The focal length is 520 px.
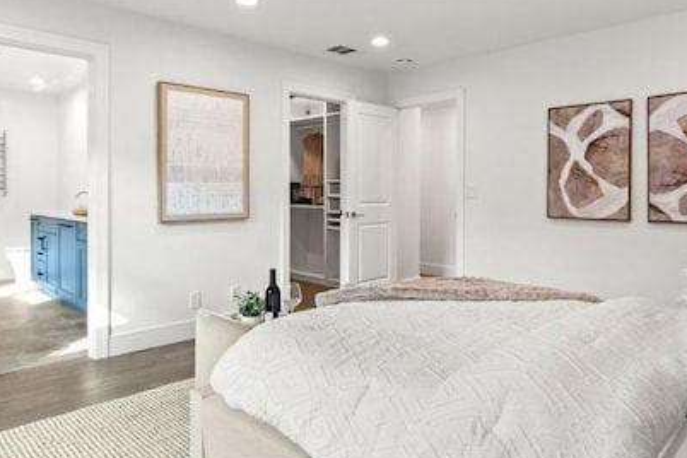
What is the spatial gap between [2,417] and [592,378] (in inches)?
113

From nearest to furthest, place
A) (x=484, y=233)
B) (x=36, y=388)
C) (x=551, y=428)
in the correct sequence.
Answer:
1. (x=551, y=428)
2. (x=36, y=388)
3. (x=484, y=233)

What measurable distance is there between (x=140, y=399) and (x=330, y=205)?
3.92 metres

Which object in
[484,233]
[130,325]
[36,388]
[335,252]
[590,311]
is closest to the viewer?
[590,311]

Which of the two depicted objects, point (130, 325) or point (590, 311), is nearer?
point (590, 311)

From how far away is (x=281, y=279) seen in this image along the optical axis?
477 centimetres

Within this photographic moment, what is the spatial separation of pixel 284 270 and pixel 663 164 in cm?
319

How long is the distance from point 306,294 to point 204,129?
2.68m

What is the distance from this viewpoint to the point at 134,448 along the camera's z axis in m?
2.42

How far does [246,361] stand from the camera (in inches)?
68.5

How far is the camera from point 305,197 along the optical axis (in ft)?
22.8

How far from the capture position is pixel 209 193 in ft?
13.8

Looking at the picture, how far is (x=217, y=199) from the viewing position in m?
4.26

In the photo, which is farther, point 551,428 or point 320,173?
point 320,173

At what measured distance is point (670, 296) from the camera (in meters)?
3.95

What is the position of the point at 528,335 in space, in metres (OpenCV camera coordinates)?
(0.57, 0.32, 1.65)

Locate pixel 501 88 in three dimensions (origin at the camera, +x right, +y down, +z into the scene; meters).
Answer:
(1.47, -1.33, 4.80)

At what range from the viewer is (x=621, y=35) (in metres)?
4.07

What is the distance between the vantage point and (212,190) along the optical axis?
423cm

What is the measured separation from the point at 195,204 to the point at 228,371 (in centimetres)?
259

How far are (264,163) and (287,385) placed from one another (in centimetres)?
326

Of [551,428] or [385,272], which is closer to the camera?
[551,428]

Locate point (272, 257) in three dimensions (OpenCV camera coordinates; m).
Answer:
(-0.66, 0.24, 4.74)
